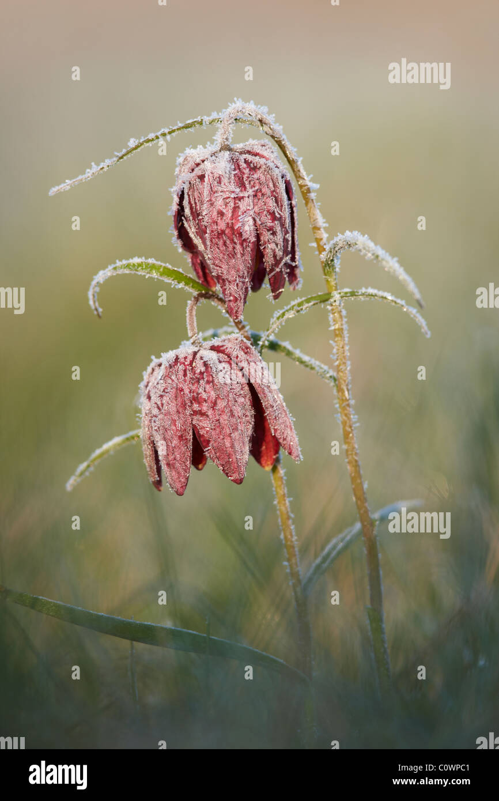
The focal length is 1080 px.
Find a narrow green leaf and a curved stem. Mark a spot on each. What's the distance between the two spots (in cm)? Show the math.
Narrow green leaf: at (132, 151), depth: about 23.6 cm
Curved stem: at (340, 388), depth: about 24.3 cm
Offset in the image plane: about 6.9 cm
Depth offset = 24.3 - 23.6 = 0.7 cm
Total distance = sqrt(offset in the image plane^2 + depth offset^2) = sqrt(6.9^2 + 0.7^2) = 6.9 cm
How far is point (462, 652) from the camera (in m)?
0.249
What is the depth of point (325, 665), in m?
0.254
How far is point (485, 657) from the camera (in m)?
0.244
